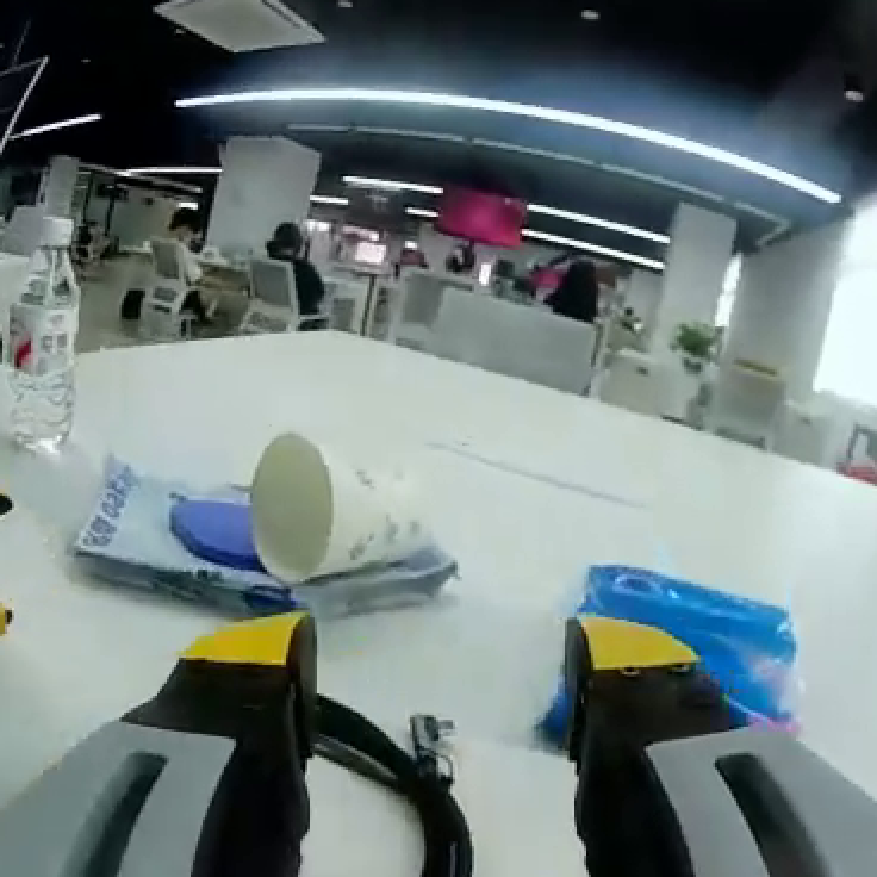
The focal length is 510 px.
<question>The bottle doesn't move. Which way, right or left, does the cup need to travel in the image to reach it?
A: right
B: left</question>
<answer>B</answer>
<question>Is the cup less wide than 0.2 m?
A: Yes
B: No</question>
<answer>A</answer>
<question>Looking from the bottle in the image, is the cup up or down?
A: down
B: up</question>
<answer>A</answer>
